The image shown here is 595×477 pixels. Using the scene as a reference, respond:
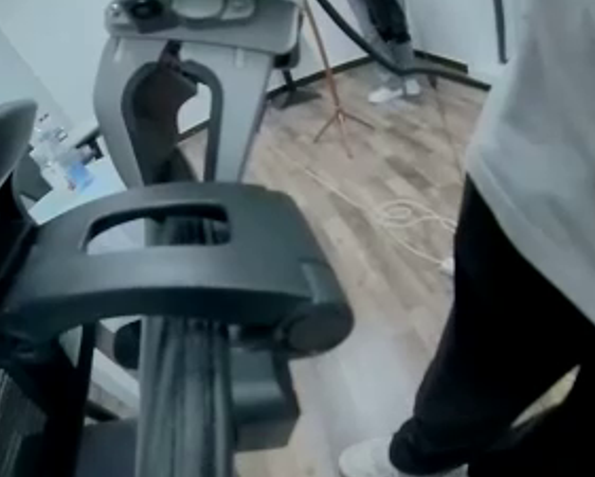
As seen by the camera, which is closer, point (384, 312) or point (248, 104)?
point (248, 104)

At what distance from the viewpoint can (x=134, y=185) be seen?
0.617ft

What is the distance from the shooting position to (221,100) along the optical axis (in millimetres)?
185

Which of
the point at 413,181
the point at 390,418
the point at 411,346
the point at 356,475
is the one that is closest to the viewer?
the point at 356,475

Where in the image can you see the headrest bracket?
(170,278)

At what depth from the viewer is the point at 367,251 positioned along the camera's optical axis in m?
1.59

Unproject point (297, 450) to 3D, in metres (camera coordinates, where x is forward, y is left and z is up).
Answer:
(0.926, -0.043, -0.680)

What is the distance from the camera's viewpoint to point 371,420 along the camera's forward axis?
3.218ft

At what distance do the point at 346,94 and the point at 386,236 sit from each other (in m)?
2.06

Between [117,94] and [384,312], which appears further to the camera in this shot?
[384,312]

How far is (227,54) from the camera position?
17.9cm

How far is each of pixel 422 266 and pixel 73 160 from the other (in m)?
1.51

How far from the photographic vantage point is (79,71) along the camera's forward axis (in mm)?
2679

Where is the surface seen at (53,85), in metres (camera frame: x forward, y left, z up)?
(2.599, 2.171, 1.705)

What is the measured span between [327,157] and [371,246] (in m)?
0.95

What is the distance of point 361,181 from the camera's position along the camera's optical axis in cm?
204.5

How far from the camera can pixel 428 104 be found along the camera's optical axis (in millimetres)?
2666

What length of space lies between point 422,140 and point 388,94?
940 mm
